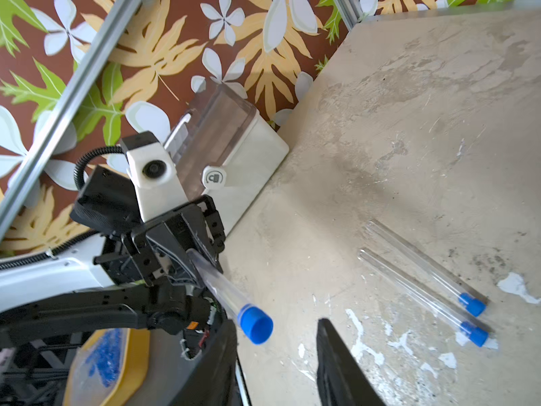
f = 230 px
Q1. Estimate the straight-line distance from the gripper tips to the blue stopper seen at (256, 323). In centimeters, please. Number only.
A1. 3.5

Q2. Which way is the bright-blue stopper seen at (477, 334) from the gripper, left or right?
A2. right

Q3. Can you tell how far the tube seen at (459, 320) is from the camera, in centimeters? Number only.
A3. 24.9

Q4. Which way is the tube seen at (459, 320), left or right of the gripper jaws?
A4. right

